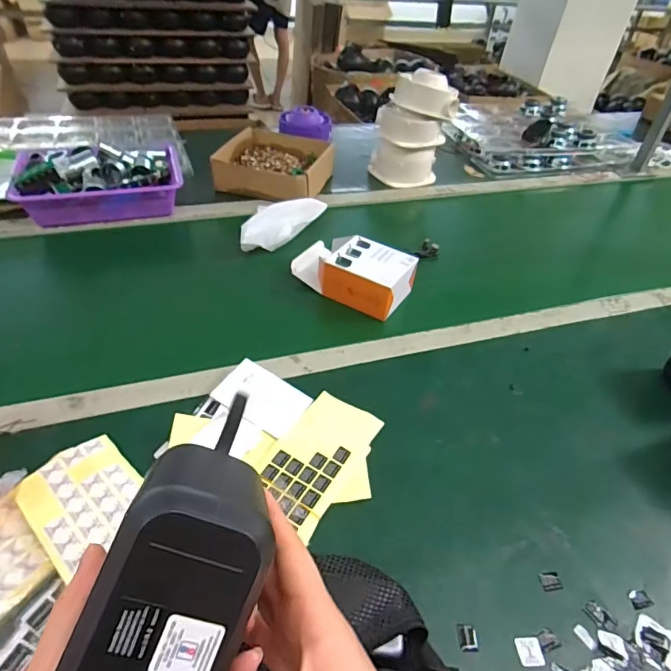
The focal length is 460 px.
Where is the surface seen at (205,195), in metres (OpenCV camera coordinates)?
(-0.316, -0.339, 1.119)

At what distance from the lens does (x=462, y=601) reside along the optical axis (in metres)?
0.408

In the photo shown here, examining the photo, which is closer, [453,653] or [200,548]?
[200,548]

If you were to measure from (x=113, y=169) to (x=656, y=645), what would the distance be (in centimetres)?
97.4

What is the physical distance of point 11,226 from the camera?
2.755ft

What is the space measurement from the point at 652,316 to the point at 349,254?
1.640ft

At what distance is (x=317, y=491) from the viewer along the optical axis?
0.470 m

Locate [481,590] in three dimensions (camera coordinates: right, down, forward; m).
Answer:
(0.131, 0.230, 0.416)

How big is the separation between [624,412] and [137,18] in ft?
7.828

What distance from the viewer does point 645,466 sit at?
526mm

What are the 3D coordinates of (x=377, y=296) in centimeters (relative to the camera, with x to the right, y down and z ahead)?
(6.2, -5.6, 67.1)

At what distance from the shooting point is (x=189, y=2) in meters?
2.051

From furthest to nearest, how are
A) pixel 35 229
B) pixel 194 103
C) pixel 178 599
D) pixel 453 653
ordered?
pixel 194 103 → pixel 35 229 → pixel 453 653 → pixel 178 599

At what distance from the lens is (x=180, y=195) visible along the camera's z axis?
3.598 ft

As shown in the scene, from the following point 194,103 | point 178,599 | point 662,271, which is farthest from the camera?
point 194,103

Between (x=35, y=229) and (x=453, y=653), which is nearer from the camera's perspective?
(x=453, y=653)

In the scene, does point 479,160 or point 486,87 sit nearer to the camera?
point 479,160

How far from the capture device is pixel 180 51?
215.6cm

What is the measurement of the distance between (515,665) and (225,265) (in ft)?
2.248

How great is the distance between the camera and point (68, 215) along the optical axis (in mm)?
809

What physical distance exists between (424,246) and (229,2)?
202.1 centimetres

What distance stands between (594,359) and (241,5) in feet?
7.874

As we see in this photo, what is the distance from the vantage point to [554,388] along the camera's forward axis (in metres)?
0.604
